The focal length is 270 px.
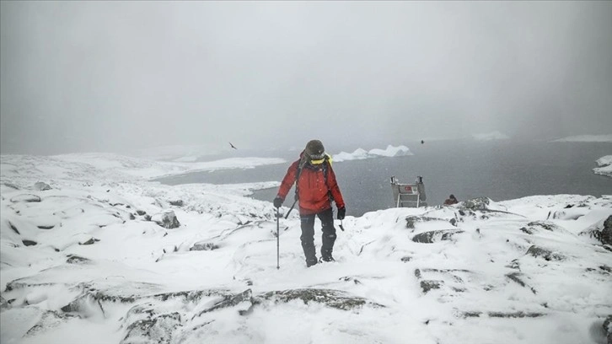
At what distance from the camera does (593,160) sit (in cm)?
4772

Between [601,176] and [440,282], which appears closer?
[440,282]

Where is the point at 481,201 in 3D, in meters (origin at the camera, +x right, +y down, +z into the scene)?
(6.48, 1.10, 10.11)

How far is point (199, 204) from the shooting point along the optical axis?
944 inches

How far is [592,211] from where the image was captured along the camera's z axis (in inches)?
248

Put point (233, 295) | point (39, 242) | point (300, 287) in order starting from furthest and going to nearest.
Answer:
1. point (39, 242)
2. point (300, 287)
3. point (233, 295)

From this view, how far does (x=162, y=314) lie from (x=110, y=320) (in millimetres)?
970

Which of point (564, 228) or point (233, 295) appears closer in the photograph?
point (233, 295)

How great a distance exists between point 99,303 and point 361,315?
11.7ft

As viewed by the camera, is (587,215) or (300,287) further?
(587,215)

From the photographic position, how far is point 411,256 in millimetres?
5172

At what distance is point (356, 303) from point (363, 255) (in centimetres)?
323

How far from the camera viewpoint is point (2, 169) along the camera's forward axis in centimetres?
3209

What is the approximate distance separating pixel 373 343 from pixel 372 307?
65cm

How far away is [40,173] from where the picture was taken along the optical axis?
149ft

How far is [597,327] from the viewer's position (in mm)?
2424

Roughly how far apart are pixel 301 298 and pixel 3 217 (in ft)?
30.2

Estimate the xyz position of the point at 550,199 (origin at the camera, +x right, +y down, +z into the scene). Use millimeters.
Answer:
(20275, 2276, 22797)

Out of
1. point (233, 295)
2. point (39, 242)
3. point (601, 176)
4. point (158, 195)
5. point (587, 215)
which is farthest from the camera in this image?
point (601, 176)

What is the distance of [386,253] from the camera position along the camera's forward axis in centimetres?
587

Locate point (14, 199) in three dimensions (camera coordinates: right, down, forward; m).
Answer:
(-10.67, 1.00, 10.05)

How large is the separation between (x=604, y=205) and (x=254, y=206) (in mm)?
26021

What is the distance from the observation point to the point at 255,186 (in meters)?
58.0
